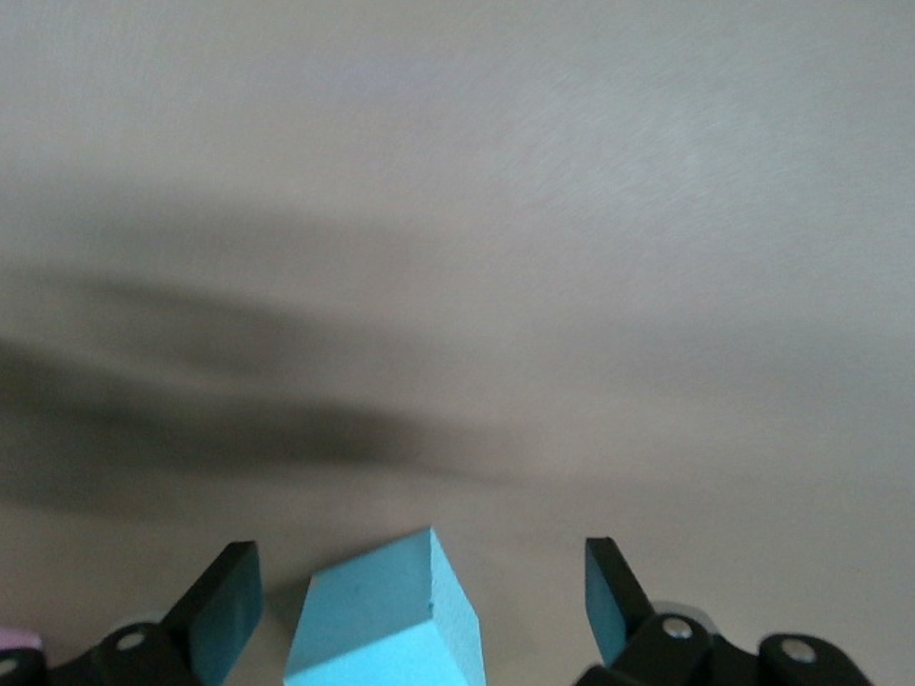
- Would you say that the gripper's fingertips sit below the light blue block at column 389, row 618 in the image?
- No.
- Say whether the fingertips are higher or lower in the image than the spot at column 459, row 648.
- The fingertips are higher in the image.
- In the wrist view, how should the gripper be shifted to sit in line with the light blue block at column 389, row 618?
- Move 1 inch left and 2 inches down.
